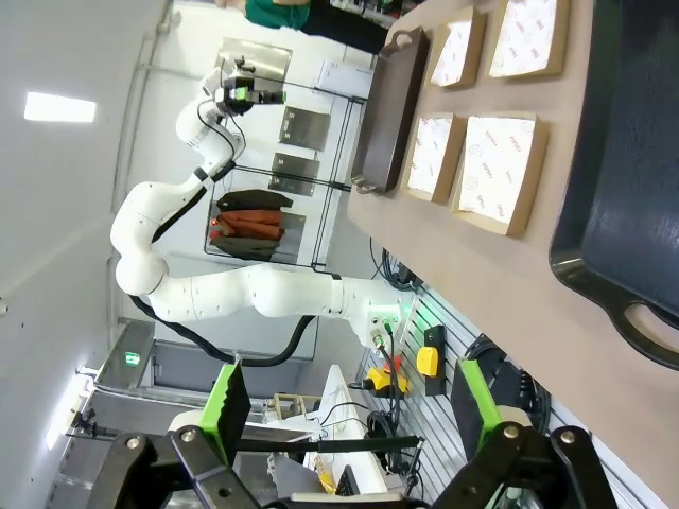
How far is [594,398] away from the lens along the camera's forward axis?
282 millimetres

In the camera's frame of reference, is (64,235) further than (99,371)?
No

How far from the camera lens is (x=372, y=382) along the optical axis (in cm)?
92.2

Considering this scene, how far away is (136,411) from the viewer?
113.36 inches

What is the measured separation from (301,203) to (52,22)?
11.148ft

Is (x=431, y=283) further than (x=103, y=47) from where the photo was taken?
No

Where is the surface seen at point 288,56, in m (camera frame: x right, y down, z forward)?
(-0.624, -2.443, 4.084)

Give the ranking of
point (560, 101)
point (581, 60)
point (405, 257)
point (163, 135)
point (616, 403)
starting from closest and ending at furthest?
point (616, 403) → point (581, 60) → point (560, 101) → point (405, 257) → point (163, 135)

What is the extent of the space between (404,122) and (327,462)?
3.373 ft

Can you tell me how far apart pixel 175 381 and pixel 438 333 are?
467.9 centimetres

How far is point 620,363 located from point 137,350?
481.3 centimetres

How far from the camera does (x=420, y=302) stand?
92.1 cm

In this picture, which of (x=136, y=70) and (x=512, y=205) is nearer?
(x=512, y=205)

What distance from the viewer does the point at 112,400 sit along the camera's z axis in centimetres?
289.2

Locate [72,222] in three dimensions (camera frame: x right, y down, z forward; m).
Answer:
(-2.404, -0.366, 2.856)

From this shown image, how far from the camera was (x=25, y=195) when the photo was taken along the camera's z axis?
204.3 centimetres

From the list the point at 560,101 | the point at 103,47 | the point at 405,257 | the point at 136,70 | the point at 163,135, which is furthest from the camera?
the point at 163,135

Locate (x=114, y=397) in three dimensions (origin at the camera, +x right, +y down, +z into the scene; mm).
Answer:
(-2051, 1214, 2917)

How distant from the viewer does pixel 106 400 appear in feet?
9.433

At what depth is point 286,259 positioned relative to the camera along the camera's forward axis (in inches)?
186.43

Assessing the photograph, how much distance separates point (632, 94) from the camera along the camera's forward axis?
0.260 m

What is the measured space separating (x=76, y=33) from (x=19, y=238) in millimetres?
1637

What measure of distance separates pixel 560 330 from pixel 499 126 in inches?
10.52
